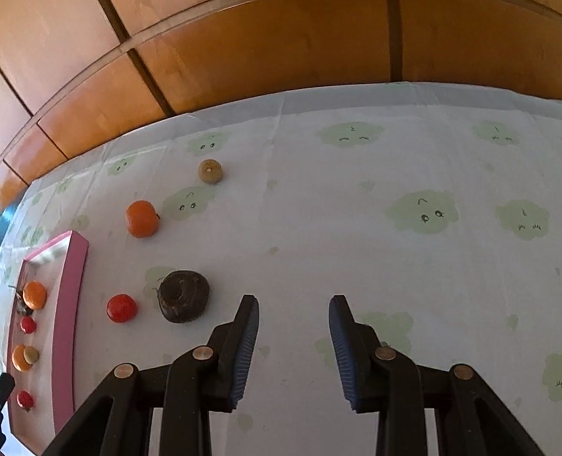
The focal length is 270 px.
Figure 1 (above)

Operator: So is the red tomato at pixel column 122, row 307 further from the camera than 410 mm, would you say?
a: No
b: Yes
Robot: a
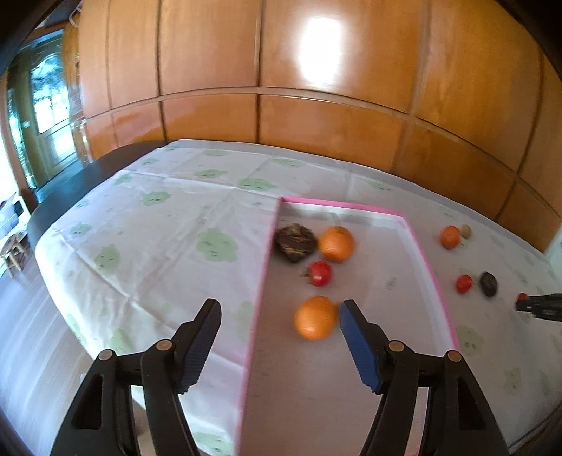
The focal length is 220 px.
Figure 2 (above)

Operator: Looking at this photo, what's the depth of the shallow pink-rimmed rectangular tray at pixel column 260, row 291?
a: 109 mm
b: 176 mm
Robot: b
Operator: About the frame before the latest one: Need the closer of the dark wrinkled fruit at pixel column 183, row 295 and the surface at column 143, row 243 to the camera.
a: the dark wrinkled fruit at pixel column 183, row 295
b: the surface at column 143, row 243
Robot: a
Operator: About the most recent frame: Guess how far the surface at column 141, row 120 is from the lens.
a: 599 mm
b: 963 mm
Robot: a
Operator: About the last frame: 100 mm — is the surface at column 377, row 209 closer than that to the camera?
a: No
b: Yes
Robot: a
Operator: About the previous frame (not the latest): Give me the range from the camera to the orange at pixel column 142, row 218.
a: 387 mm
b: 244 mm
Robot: b
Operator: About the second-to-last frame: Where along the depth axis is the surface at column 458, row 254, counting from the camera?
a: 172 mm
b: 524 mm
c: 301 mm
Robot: a
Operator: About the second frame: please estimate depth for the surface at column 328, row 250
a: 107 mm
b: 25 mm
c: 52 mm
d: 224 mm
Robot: d
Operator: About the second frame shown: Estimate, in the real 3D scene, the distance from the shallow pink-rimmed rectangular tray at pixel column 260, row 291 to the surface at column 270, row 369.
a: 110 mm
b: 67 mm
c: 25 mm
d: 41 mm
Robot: b
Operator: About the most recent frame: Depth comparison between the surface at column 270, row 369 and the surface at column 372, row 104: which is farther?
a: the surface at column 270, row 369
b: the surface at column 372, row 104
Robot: b
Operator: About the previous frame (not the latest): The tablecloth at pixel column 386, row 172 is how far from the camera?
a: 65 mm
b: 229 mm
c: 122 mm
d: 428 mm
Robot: b
